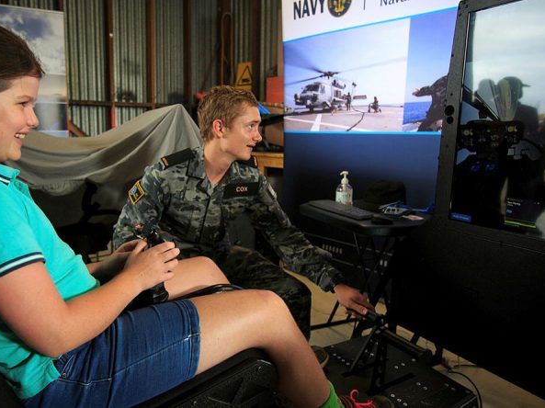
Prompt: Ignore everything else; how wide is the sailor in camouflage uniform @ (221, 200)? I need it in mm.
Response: around 434 millimetres

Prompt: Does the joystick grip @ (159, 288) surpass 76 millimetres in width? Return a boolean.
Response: false

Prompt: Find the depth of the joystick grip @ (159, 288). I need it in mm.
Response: around 1177 millimetres

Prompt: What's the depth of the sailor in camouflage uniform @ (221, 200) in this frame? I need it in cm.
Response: around 196.5 centimetres

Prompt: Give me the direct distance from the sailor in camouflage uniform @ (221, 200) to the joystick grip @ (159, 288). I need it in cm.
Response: around 83.0 centimetres

